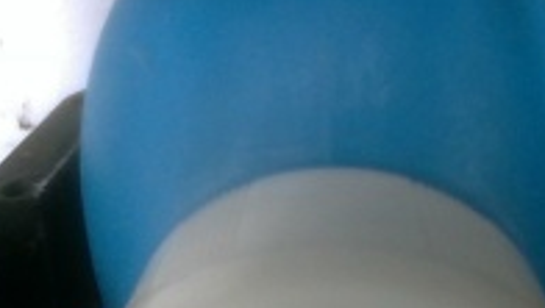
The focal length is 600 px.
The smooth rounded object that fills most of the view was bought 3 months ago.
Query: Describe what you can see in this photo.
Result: A smooth, rounded blue object fills most of the view, with a pale grey rounded part in front of it at the bottom. A dark object is at the left edge, below a very bright white area. The picture is blurry and taken from very close.
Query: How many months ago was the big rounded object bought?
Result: 3 months ago.
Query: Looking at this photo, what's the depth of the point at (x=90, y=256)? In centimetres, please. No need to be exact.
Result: 9
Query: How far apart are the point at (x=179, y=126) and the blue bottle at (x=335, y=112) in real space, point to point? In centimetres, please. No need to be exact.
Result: 2
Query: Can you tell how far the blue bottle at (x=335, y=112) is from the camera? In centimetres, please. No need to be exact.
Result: 7
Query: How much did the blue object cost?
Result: The photo doesn't show what the blue object cost, so I can't tell.
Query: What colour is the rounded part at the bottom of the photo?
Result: Pale grey or off-white.
